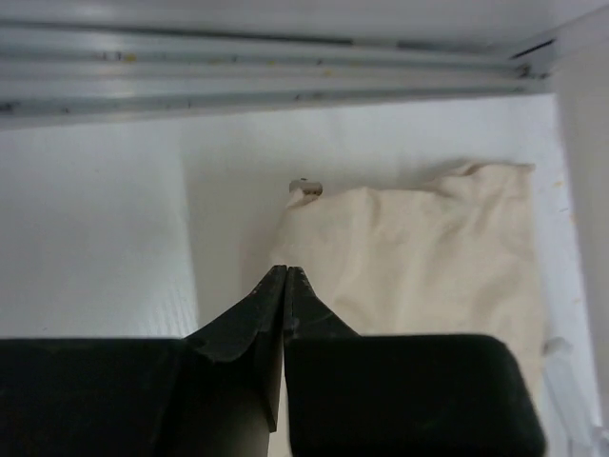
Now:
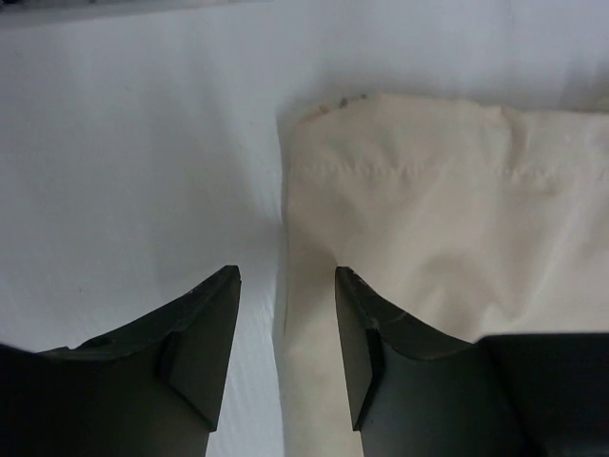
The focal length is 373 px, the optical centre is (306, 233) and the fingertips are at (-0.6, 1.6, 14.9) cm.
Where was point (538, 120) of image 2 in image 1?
[387, 195]
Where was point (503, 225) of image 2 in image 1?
[373, 266]
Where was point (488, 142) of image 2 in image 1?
[359, 210]
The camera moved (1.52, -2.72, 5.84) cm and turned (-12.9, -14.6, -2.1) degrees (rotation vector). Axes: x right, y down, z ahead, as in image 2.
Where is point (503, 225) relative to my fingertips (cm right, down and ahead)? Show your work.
Same point in image 1: (373, 266)
Lens distortion: small
With the camera's turn undone = (373, 266) rotated by (12.9, 14.6, 2.1) degrees = (479, 185)
Disparity in y = 185 - 225 = -40 px
Pixels from centre = 185 - 233 = -48 px
Depth = (focal length * move down - pixels from centre * move ahead) / disparity = (373 * (-2.72) - (-48) * 5.84) / (-40) = (-1014.56 - (-280.32)) / (-40) = -734.24 / (-40) = 18.4 cm
Right of the camera = (x - centre x) * depth / focal length = (503 - 306) * 18.4 / 373 = 9.7 cm
Down from the camera = (y - centre y) * depth / focal length = (225 - 233) * 18.4 / 373 = -0.4 cm
From the fingertips = (right, down, depth) - fingertips = (9.7, -0.4, 18.4) - (-0.6, 1.6, 14.9) = (10.3, -2.0, 3.5) cm
Between the fingers? no
